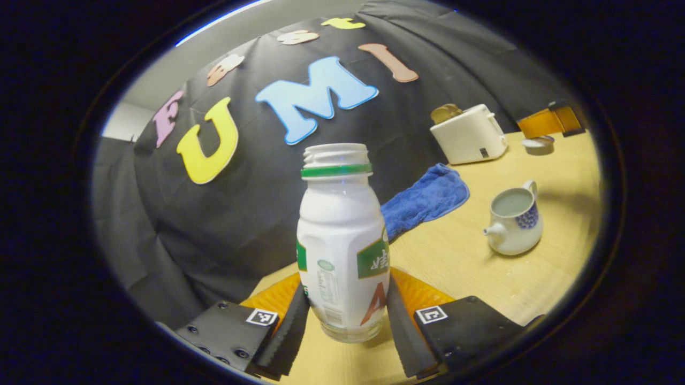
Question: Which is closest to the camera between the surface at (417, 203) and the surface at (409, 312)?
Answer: The surface at (409, 312).

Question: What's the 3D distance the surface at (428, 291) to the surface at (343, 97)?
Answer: 0.581 meters.

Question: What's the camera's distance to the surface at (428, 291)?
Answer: 0.085 meters.

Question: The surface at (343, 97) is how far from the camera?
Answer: 0.467 meters.

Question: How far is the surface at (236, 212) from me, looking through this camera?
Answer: 0.520 meters.

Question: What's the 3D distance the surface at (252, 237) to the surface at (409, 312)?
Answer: 0.605 meters.

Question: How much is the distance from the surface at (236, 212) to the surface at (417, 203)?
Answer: 0.584 meters.

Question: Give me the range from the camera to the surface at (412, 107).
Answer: 0.494 meters.

